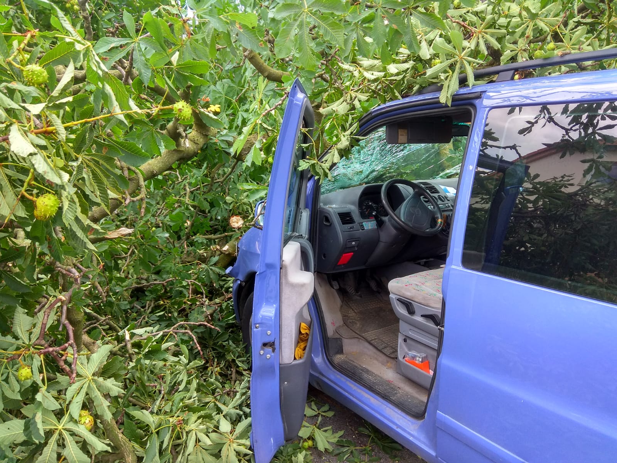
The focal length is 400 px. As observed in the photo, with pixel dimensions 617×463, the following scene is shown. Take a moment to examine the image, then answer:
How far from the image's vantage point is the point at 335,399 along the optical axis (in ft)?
7.98

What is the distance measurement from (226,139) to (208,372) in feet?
5.19

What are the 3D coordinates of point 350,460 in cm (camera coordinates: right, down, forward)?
(24, 130, 227)

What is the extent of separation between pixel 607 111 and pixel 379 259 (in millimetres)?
2054

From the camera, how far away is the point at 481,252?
1543mm

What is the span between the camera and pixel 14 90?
1.02 m

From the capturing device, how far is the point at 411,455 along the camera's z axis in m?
2.32

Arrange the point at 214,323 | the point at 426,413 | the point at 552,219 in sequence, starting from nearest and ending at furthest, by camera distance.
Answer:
the point at 552,219, the point at 426,413, the point at 214,323

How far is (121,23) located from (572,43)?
3.82 m

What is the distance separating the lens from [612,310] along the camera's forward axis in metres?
1.19

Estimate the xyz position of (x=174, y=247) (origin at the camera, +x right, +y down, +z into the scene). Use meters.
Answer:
(-1.14, 0.14, 3.38)

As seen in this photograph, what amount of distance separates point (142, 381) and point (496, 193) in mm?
1902

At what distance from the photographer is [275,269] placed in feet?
5.99

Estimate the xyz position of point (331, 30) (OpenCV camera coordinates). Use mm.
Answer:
(88, -788, 1561)

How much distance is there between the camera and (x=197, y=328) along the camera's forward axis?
2865mm

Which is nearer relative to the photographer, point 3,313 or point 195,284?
point 3,313

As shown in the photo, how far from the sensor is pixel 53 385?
143 centimetres

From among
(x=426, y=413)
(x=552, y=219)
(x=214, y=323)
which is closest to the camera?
(x=552, y=219)

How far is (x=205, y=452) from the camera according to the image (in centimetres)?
185

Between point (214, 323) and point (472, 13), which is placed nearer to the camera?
point (472, 13)

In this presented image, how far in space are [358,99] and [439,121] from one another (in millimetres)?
489

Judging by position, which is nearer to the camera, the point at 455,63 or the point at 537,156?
the point at 537,156

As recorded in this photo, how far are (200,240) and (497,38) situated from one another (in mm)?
2635
